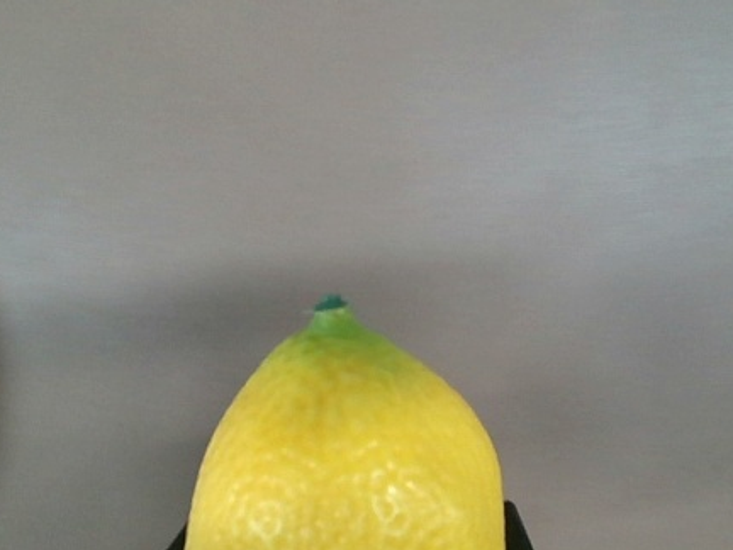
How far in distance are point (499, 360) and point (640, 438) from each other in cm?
6.1

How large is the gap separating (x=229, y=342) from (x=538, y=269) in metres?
0.12

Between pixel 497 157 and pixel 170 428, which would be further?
pixel 170 428

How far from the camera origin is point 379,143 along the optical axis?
0.799 feet

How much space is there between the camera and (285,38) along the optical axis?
0.802 ft

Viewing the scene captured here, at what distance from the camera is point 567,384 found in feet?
0.80

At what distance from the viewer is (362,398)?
0.12 metres

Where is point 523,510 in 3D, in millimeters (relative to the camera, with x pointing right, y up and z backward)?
(61, -91, -250)

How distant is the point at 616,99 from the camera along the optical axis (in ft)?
0.76

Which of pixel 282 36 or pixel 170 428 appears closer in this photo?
pixel 282 36

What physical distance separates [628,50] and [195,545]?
0.21 m

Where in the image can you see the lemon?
(346, 515)

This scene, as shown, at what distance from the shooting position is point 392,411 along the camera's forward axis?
0.376 feet

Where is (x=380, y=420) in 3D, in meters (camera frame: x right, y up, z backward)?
(0.003, -0.025, -0.112)

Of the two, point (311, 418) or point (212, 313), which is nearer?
point (311, 418)

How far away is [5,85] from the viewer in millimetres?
260

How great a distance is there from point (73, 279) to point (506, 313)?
17.0 centimetres

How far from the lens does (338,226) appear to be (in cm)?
24.8
